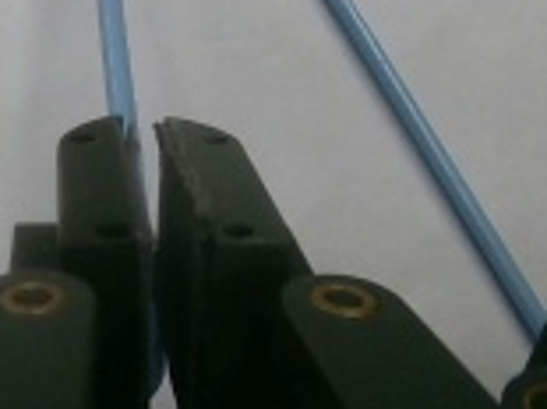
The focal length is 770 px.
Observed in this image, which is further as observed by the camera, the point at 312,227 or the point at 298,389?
the point at 312,227

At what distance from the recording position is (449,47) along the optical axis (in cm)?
19.7

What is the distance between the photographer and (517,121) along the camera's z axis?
0.641ft

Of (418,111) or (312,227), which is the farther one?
(418,111)

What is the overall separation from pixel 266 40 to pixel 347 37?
2.0 centimetres

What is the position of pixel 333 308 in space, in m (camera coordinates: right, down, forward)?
(0.006, 0.010, 0.079)

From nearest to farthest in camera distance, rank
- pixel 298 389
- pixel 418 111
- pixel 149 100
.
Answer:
pixel 298 389 → pixel 149 100 → pixel 418 111

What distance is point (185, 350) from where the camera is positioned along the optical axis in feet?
0.284

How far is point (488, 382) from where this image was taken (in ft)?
0.542

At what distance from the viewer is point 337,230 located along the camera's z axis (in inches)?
6.57

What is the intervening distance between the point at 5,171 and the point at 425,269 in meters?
0.089

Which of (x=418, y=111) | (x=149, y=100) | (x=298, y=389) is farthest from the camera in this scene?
(x=418, y=111)

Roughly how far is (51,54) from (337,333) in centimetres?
11.0

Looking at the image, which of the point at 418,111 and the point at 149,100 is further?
the point at 418,111

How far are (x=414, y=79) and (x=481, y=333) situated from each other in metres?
0.060

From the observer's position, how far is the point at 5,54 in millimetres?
156

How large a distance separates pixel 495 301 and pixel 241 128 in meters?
0.064

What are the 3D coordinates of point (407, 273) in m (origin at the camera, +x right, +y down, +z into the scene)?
(0.027, 0.015, 0.169)

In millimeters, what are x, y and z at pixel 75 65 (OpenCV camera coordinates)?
(-42, -30, 161)

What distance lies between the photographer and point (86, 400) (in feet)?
0.204

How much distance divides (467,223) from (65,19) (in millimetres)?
98

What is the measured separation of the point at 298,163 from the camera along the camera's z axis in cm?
17.0

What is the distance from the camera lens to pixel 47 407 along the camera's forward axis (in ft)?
0.195
